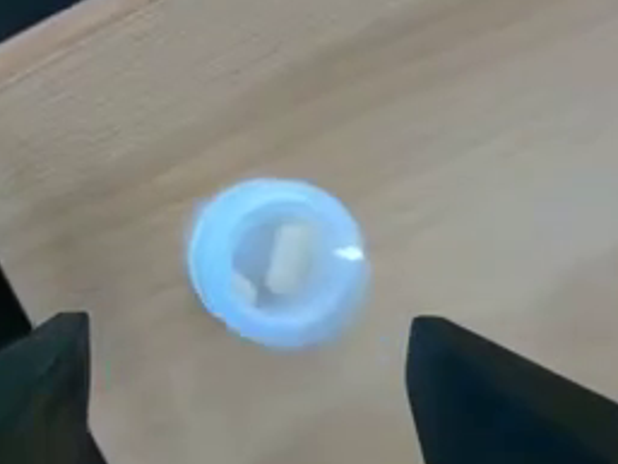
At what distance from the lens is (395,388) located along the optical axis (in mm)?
215

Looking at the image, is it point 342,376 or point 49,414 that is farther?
point 342,376

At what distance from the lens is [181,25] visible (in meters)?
0.202

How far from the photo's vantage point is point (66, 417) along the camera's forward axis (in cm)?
8.7

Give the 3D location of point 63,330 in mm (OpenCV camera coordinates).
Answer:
(-31, 12, 94)

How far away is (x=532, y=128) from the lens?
0.727 ft

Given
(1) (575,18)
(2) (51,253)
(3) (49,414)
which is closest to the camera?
(3) (49,414)

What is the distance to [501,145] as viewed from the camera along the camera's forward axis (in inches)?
8.65

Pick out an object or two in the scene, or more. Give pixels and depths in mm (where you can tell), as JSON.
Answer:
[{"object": "light wood shelf", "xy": [573, 92], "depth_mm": 224}, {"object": "white-capped clear bottle", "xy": [275, 263]}]

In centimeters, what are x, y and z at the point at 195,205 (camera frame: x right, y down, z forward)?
(-3.0, -0.7, 20.4)

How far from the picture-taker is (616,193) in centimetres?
22.6

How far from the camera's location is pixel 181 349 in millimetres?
204

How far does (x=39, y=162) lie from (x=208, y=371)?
0.071 meters

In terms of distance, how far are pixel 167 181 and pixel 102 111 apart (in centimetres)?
2.5

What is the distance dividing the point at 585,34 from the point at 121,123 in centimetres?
12.9

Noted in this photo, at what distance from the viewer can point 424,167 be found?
21.6 cm

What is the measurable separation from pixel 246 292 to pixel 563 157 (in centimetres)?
9.4

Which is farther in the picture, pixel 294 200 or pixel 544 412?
pixel 294 200
